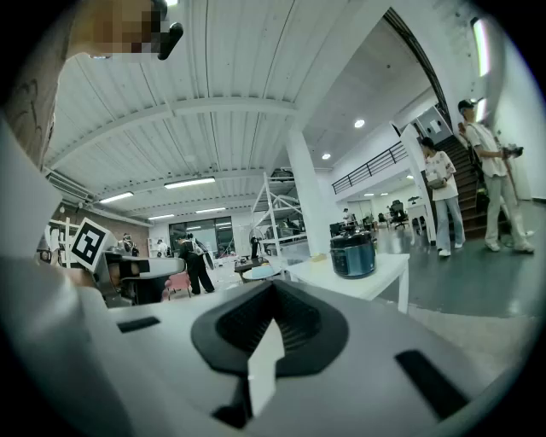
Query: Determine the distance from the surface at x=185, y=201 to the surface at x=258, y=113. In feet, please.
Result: That's roughly 14 ft.
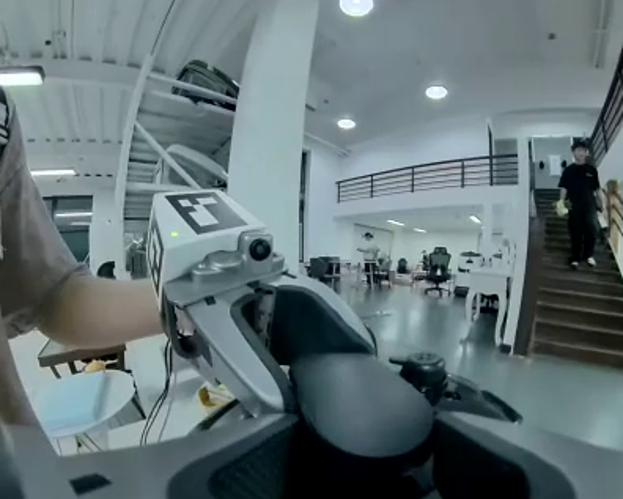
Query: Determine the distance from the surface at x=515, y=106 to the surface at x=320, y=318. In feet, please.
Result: That's roughly 25 ft.
